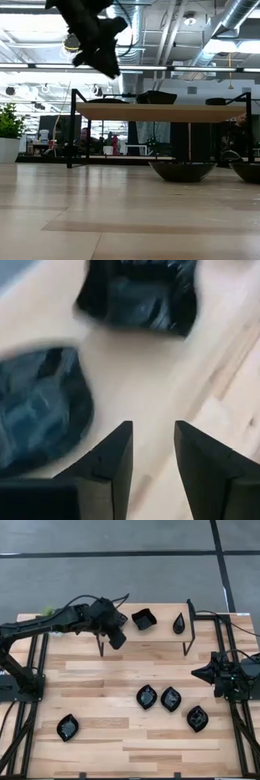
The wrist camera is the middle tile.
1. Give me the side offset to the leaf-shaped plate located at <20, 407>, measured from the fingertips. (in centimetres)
Seen from the wrist camera, the leaf-shaped plate located at <20, 407> is offset from the fingertips by 8.3 centimetres left.
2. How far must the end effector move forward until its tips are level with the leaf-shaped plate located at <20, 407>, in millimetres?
Along the gripper's pointing direction, the leaf-shaped plate located at <20, 407> lies ahead of the fingertips by 41 millimetres.
